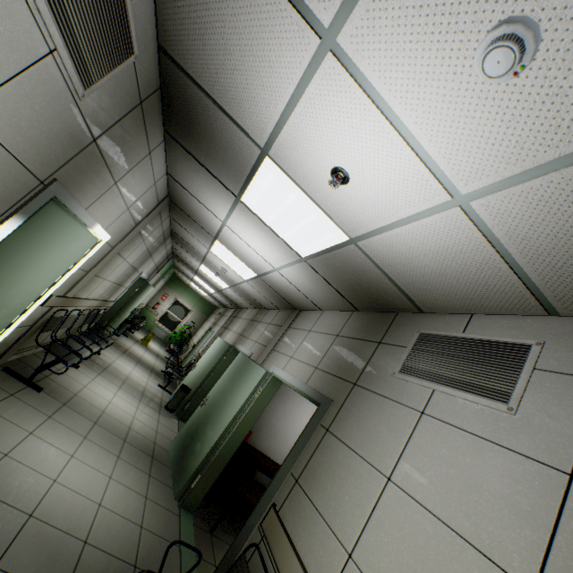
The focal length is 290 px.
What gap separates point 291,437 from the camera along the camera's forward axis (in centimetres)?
515

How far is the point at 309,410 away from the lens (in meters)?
5.31

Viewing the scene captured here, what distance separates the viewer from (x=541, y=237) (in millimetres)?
1401

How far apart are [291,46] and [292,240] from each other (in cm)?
187

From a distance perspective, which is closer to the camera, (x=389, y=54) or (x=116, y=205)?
(x=389, y=54)

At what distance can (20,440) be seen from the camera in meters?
2.95

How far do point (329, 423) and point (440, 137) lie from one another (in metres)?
2.39

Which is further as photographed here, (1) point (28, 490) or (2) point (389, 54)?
(1) point (28, 490)

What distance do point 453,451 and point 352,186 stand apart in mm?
1740

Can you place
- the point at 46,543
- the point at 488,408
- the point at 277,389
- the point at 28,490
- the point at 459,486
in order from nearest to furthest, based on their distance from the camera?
the point at 459,486 → the point at 488,408 → the point at 46,543 → the point at 28,490 → the point at 277,389

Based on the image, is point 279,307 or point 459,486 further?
point 279,307

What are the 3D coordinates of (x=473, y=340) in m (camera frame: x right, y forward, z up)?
(1.35, 2.07, -0.39)

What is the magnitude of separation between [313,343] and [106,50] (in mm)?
3504

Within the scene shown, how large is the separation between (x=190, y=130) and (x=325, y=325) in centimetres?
288

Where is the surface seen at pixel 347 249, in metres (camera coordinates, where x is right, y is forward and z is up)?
(0.55, 2.59, 0.34)

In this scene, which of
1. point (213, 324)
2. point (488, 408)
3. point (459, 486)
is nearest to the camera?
point (459, 486)

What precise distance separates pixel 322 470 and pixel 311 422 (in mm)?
515

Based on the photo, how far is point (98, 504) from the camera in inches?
115

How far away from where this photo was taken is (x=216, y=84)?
6.34 ft

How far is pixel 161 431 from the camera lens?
18.1 feet

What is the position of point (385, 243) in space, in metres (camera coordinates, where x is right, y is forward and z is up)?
(0.76, 2.19, 0.32)

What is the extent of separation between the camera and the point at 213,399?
5043 mm

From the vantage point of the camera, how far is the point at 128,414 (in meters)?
5.20
